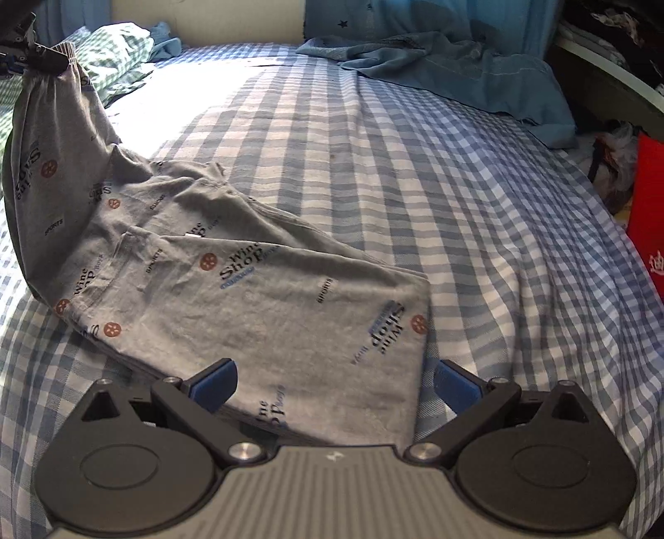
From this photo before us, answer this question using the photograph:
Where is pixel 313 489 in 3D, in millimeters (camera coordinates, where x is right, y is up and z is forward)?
(-4, -36, 47)

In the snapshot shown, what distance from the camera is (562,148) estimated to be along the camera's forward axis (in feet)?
2.040

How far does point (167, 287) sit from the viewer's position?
0.243 metres

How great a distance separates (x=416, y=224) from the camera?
342 millimetres

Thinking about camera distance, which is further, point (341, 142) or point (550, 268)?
point (341, 142)

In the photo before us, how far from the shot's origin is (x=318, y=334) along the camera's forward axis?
0.790 ft

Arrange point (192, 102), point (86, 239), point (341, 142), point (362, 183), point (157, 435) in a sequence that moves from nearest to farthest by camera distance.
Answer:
1. point (157, 435)
2. point (86, 239)
3. point (362, 183)
4. point (341, 142)
5. point (192, 102)

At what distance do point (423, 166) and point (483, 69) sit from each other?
76.2cm

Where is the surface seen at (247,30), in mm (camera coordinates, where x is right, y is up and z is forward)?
(-326, 952, 808)

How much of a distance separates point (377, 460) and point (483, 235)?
0.357 metres

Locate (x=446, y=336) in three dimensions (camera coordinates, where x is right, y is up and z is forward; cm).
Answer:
(9.7, -4.3, 25.7)

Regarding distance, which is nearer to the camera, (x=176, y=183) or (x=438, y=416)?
(x=438, y=416)

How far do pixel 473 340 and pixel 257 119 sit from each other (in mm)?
455

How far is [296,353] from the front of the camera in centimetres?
22.9

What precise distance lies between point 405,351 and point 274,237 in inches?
6.02

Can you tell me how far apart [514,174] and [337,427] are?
0.537 m

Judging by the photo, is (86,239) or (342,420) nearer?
(342,420)

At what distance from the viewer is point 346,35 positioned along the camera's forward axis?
86.1 cm

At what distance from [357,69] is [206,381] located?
85.0 cm

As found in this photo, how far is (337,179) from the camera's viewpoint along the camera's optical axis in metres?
0.369

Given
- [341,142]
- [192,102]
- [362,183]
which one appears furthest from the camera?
[192,102]

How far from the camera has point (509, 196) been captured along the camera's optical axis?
14.94 inches

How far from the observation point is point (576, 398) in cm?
6.5
